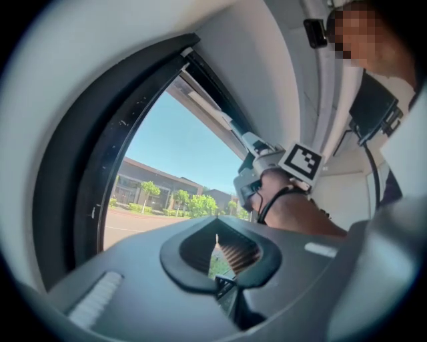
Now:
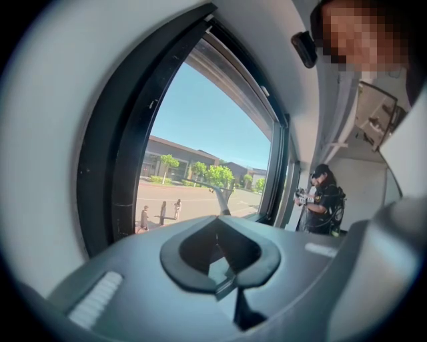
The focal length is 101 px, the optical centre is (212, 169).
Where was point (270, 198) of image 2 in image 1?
hidden
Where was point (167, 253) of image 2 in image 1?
on the gripper
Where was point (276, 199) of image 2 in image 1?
hidden
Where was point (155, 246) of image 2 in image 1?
on the gripper
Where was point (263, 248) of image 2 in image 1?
on the gripper
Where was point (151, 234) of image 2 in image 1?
on the gripper
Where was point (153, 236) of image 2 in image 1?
on the gripper
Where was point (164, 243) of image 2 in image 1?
on the gripper
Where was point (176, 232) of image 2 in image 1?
on the gripper
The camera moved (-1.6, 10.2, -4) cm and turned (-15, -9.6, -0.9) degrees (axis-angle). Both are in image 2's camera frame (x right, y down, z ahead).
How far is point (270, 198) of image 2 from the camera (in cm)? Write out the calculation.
In image 1: hidden, so can't triangulate
Depth by eye ~ 60.9 cm
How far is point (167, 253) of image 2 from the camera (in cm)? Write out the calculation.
In image 1: it moves with the camera, so can't triangulate
Depth by eye ~ 4.7 cm
